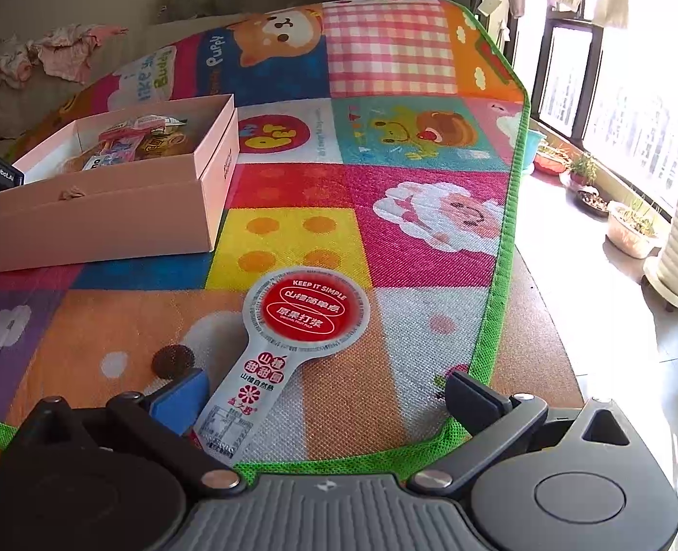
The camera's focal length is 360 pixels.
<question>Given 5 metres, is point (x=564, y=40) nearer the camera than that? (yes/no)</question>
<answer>yes</answer>
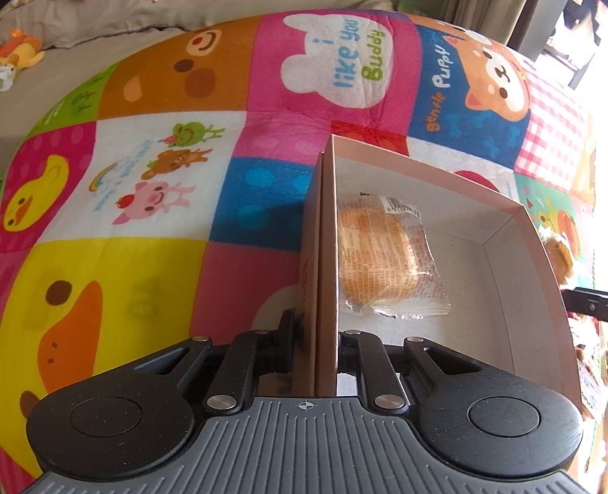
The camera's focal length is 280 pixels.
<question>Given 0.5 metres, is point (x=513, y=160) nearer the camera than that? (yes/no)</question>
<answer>yes</answer>
